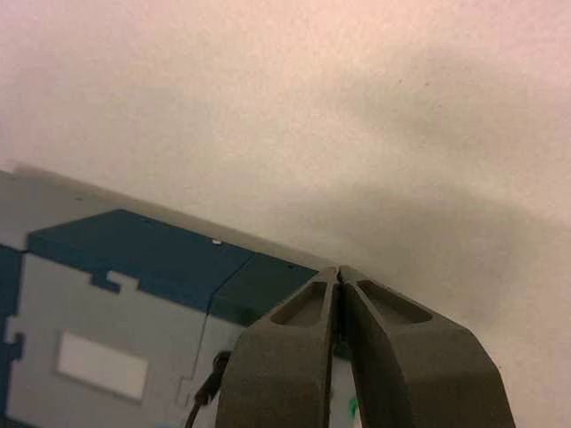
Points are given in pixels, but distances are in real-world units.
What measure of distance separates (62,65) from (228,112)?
0.128 meters

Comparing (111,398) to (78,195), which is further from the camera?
(78,195)

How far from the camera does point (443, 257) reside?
0.240 m

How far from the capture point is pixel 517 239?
22.8 cm

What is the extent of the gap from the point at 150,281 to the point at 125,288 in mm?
14

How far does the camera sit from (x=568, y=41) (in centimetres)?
20.9

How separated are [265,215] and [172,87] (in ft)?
0.354

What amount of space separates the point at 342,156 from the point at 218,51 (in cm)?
10.8

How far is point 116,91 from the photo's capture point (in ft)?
0.903

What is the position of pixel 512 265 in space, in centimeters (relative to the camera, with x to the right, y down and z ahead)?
(14.6, 3.3, 23.1)

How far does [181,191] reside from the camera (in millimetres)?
274

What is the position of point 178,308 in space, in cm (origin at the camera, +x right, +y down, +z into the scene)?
(-5.1, 4.6, 18.7)

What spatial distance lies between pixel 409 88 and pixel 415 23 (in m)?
0.039

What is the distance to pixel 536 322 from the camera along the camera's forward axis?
23.2 cm

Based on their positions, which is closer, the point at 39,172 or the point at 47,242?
the point at 47,242

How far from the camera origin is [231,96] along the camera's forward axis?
0.257 metres

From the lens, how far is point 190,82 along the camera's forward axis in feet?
0.861

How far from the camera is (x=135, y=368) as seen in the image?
197 millimetres

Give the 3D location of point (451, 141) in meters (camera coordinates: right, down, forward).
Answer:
(0.104, -0.046, 0.230)

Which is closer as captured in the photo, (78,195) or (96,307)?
(96,307)

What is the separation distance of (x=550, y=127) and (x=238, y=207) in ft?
0.670
